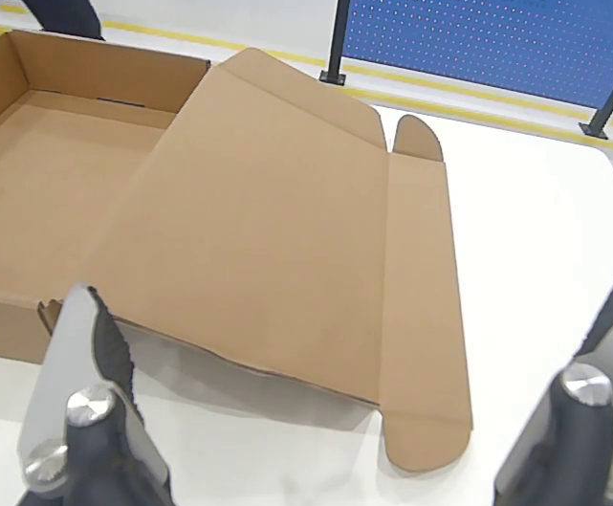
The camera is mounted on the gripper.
Tell me the distance between the camera and point (270, 306). In cm, please. Format: JSON
Answer: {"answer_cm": 29.5}
Which has more distance from the camera: point (10, 12) or point (143, 455)? Format: JSON
Answer: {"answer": "point (10, 12)"}
How far off is point (10, 483) from whoever took this picture (cm)? Format: JSON
Answer: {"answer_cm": 25.1}
Does point (412, 100) appear deeper in the image than point (342, 412)? Format: JSON
Answer: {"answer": true}
What depth does the camera see point (407, 99) at (cm)? Format: JSON
Answer: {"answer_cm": 237.1}
